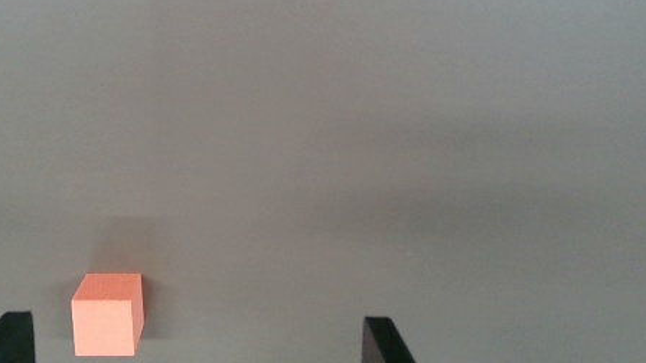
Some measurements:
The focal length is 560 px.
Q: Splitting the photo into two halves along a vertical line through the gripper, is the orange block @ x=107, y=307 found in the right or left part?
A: left
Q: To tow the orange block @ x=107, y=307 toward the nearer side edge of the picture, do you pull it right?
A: no
